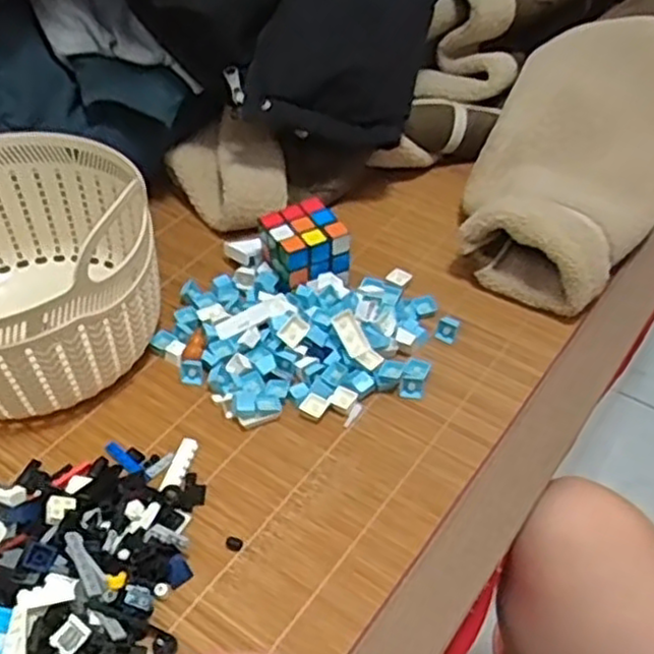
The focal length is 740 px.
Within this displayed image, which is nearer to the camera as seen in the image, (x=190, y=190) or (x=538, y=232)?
(x=538, y=232)

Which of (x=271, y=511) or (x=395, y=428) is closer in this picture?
(x=271, y=511)

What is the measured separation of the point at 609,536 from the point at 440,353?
7.76 inches

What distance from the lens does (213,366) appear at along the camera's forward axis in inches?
23.59

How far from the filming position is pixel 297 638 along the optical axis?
0.445 meters

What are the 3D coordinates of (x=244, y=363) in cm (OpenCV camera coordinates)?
(-6.6, 3.1, 59.5)

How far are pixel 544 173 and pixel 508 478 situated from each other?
1.119 ft

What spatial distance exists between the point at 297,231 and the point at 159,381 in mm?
175

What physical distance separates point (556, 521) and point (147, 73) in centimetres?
53.5

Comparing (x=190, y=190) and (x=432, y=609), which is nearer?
(x=432, y=609)

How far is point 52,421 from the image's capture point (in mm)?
572

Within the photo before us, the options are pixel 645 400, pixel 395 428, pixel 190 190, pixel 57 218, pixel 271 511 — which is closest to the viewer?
pixel 271 511

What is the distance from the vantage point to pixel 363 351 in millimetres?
590

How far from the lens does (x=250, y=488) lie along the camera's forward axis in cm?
52.4

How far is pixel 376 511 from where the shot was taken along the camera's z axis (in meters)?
0.509

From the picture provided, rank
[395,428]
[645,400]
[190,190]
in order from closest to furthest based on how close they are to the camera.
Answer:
[395,428] < [190,190] < [645,400]

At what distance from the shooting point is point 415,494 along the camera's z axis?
0.519 m

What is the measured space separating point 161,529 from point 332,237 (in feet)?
0.933

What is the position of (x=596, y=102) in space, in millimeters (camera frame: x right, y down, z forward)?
(277, -228, 775)

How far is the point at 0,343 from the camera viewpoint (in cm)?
48.6

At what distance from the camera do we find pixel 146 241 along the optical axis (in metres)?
0.570

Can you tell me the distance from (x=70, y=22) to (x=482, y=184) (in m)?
0.402

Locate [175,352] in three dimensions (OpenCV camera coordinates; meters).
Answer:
(-0.125, 0.023, 0.610)
